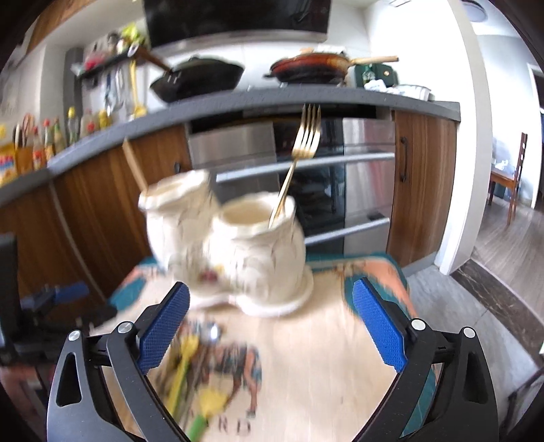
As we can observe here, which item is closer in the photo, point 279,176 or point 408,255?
point 279,176

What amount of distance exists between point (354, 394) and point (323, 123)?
540 mm

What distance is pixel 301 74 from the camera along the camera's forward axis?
0.598 metres

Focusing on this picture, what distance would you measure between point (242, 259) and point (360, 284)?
0.340ft

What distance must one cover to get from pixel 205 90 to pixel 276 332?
719 mm

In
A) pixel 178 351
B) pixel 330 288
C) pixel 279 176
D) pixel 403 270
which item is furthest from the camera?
pixel 403 270

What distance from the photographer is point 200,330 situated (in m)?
0.211

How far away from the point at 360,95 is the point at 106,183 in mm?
697

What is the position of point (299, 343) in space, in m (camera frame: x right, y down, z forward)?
(0.027, 0.119, 0.185)

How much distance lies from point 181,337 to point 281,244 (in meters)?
0.163

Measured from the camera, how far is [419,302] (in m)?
0.719

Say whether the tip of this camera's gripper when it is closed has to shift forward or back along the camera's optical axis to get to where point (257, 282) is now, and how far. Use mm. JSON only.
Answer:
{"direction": "forward", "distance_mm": 55}

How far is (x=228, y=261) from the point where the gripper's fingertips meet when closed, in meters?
0.070

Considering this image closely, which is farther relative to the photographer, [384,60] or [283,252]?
[384,60]

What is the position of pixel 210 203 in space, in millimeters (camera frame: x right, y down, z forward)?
(-63, -22, 206)

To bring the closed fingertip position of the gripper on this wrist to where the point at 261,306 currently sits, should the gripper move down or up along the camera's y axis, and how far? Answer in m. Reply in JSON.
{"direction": "down", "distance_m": 0.050}

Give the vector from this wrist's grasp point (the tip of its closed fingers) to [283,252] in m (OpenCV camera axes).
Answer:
(0.008, -0.012, 0.053)

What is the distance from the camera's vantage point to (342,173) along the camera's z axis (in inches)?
21.58

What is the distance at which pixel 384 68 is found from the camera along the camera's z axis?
730 mm

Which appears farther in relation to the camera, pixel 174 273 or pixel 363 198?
pixel 363 198

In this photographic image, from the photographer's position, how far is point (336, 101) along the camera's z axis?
434 millimetres

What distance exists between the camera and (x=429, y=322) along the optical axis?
610 millimetres

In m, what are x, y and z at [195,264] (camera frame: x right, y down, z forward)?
(-0.076, 0.039, 0.196)

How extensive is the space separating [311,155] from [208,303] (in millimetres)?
201

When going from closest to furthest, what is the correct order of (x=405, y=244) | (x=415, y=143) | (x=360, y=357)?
1. (x=360, y=357)
2. (x=415, y=143)
3. (x=405, y=244)

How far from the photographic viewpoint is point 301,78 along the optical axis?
61.7cm

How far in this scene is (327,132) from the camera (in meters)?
0.490
